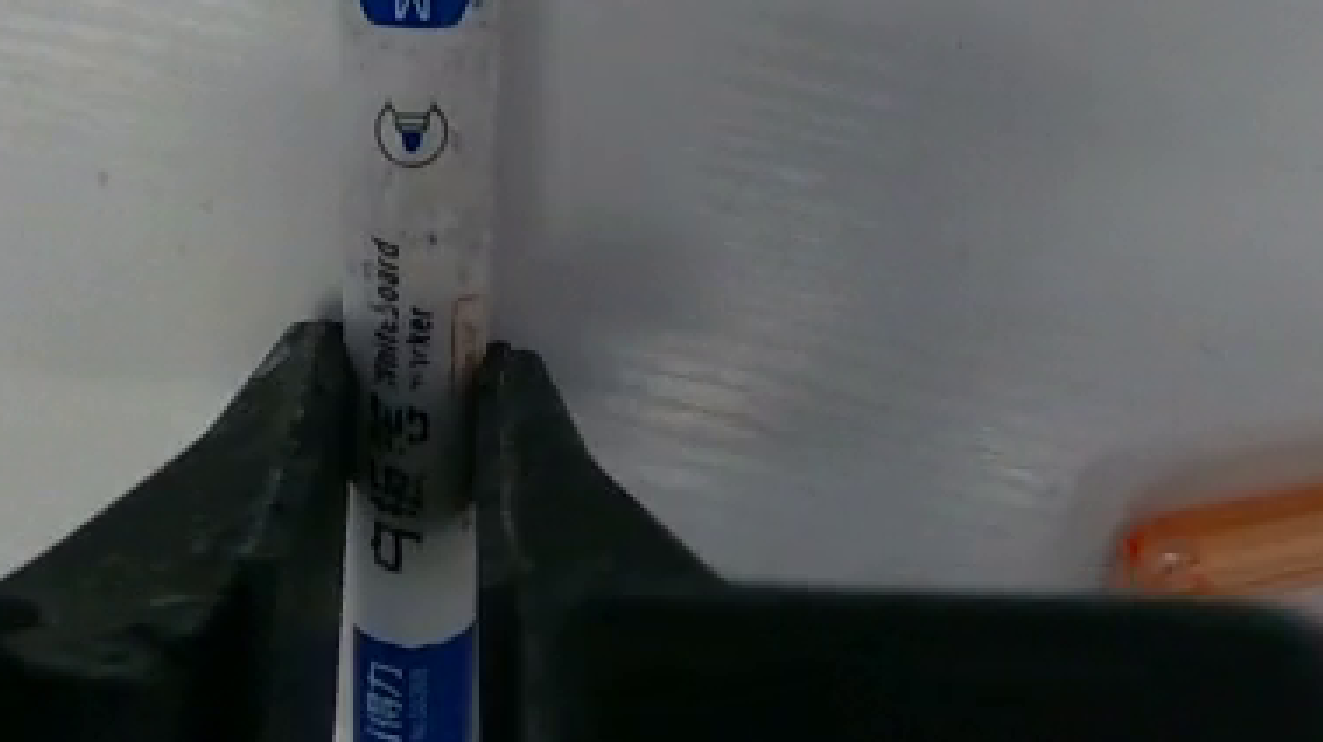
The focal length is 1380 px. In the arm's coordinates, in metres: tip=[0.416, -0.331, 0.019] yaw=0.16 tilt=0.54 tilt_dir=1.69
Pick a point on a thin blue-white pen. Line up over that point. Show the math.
Thin blue-white pen: pixel (414, 166)
Where the gripper would land: (416, 369)
Offset right in the picture ≈ -0.001 m
Offset up in the picture ≈ 0.027 m
Picture right, in the arm's axes = (cos(yaw), sin(yaw)) = (cos(0.16), sin(0.16)) = (0.987, 0.159)
Picture up, in the arm's axes = (-sin(yaw), cos(yaw)) = (-0.159, 0.987)
Move = offset right · picture right + offset up · picture up = -0.001 · (0.987, 0.159) + 0.027 · (-0.159, 0.987) = (-0.005, 0.026) m
Target = tip + move = (0.416, -0.331) + (-0.005, 0.026) = (0.411, -0.305) m
Distance to move = √((-0.005)² + 0.026²) = 0.026 m
Lined up before moving (within 0.02 m)? 0.026 ≥ 0.02, so no
